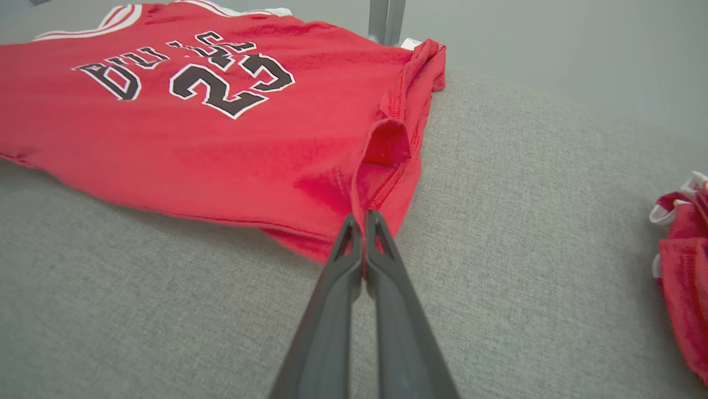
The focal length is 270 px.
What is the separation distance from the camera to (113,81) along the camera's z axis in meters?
0.23

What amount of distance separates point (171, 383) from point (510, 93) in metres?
0.38

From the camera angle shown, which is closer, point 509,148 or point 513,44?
point 509,148

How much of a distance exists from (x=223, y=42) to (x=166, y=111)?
0.412ft

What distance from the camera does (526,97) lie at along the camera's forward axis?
299 millimetres

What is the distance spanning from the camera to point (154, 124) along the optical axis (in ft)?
0.68

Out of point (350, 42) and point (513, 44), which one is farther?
point (513, 44)

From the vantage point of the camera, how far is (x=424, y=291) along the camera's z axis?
0.16 m

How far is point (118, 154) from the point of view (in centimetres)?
18.9

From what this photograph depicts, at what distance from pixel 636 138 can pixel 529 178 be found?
16.6 cm

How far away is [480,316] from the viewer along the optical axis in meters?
0.16

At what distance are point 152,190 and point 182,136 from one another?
4.8 cm

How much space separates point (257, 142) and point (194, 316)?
12.0 centimetres

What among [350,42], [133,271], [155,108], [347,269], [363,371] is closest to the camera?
[347,269]

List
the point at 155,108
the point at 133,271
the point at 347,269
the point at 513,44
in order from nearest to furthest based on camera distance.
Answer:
the point at 347,269 < the point at 133,271 < the point at 155,108 < the point at 513,44

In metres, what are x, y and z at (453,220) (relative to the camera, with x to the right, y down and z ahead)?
(0.069, 0.016, 0.191)

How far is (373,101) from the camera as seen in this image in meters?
0.25

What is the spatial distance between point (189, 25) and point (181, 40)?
0.04 metres

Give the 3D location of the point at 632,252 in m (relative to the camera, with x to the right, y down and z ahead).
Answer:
(0.198, 0.039, 0.186)

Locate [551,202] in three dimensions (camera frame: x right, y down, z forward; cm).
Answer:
(15.0, 0.4, 20.6)

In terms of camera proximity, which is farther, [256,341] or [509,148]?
[509,148]

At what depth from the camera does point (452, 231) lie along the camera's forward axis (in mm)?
187

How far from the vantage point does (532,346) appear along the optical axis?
15.0 centimetres
